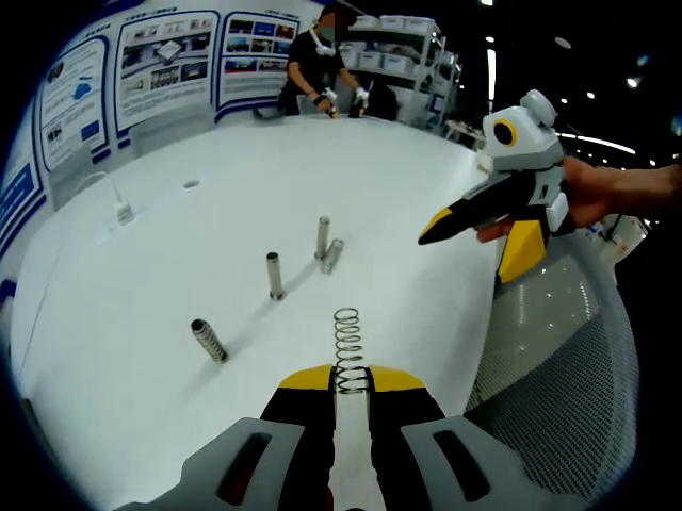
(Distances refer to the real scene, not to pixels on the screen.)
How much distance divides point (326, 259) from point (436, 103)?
449.6cm

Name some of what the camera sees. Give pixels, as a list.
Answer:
- spring (347,336)

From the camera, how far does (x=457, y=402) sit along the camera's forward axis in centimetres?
16.9

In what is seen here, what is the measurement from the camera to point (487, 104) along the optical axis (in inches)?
153.11

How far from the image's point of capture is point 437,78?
2237 millimetres

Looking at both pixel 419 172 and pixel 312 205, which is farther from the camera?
pixel 419 172

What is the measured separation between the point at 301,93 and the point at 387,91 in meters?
1.228

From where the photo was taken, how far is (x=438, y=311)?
0.824ft

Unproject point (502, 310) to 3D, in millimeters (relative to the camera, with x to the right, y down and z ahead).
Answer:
(237, 75, 278)

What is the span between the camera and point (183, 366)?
0.511ft

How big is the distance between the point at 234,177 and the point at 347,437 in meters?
0.501

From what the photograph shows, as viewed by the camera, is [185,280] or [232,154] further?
[232,154]

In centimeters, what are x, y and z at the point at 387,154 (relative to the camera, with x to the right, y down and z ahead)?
(14.0, -36.1, 70.0)

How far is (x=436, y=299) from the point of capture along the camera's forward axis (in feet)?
0.868

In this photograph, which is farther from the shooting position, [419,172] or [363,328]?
[419,172]

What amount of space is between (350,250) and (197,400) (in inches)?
10.07

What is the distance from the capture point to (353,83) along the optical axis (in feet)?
4.066

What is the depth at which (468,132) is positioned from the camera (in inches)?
164.19
